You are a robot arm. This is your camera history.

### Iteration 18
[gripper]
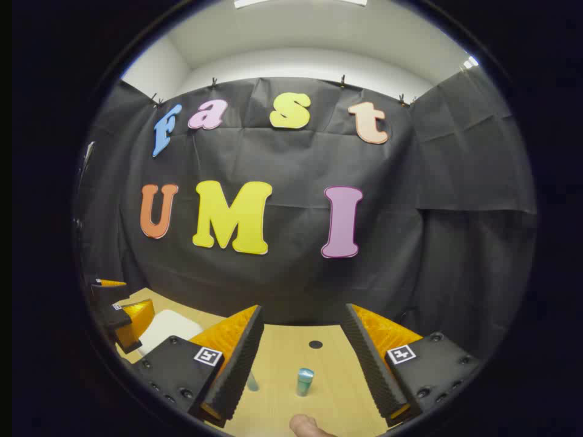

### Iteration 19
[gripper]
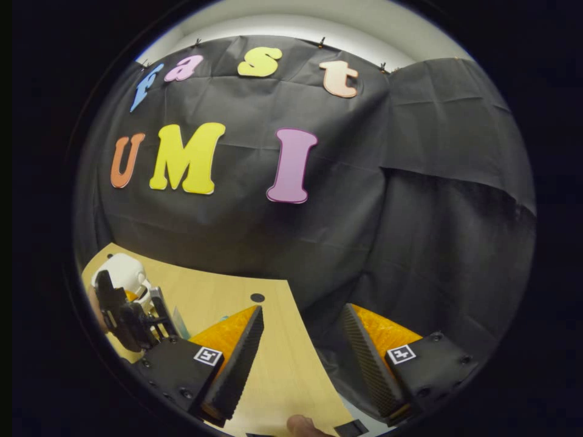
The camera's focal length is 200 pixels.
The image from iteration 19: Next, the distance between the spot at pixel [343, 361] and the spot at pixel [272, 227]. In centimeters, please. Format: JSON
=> {"estimate_cm": 103.3}
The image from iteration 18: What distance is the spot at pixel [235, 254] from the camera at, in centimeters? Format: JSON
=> {"estimate_cm": 74.2}
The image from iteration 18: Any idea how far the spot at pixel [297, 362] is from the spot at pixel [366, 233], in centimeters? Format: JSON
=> {"estimate_cm": 65.2}
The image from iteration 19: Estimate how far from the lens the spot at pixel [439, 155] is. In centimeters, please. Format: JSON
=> {"estimate_cm": 58.6}
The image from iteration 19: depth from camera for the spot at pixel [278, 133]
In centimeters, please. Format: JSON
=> {"estimate_cm": 68.2}
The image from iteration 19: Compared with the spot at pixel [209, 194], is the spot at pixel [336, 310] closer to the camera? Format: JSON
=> {"estimate": false}
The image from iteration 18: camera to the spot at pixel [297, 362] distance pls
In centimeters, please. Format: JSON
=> {"estimate_cm": 47.9}
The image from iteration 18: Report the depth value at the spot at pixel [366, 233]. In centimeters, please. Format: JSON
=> {"estimate_cm": 77.6}
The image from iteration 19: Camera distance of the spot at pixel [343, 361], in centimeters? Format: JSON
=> {"estimate_cm": 82.1}
